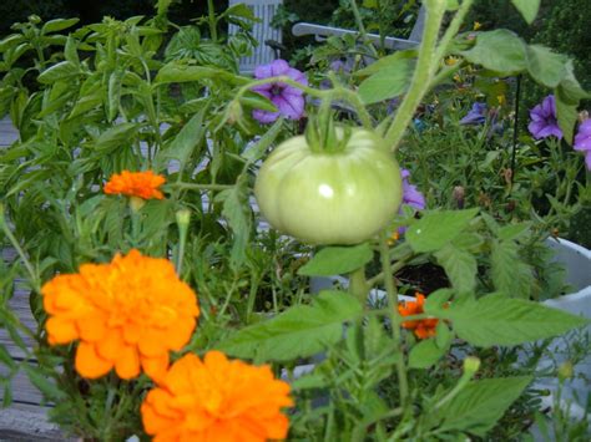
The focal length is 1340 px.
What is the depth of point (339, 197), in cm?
59.0
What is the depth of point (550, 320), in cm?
62.6
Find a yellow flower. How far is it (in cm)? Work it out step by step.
Pixel: (121, 315)
Edges: (48, 314), (198, 314)
Span in the image = 198 − 48 = 150 px
Actual span ≈ 6.1 cm
Depth = focal length × actual span / span in the image = 1340 × 6.1 / 150 = 54.5 cm
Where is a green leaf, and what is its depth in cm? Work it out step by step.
Pixel: (297, 330)
Edges: (230, 354), (360, 306)
Span in the image = √((360 − 230)² + (354 − 306)²) = 139 px
Actual span ≈ 6.5 cm
Depth = focal length × actual span / span in the image = 1340 × 6.5 / 139 = 62.7 cm
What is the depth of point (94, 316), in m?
0.535
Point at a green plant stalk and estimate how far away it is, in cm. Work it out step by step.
Pixel: (394, 318)
Edges: (383, 232), (405, 405)
Span in the image = √((405 − 383)² + (405 − 232)²) = 174 px
Actual span ≈ 8.6 cm
Depth = focal length × actual span / span in the image = 1340 × 8.6 / 174 = 66.2 cm
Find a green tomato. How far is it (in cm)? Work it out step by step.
Pixel: (331, 189)
Edges: (254, 194), (402, 186)
Span in the image = √((402 − 254)² + (194 − 186)²) = 148 px
Actual span ≈ 6.6 cm
Depth = focal length × actual span / span in the image = 1340 × 6.6 / 148 = 59.8 cm
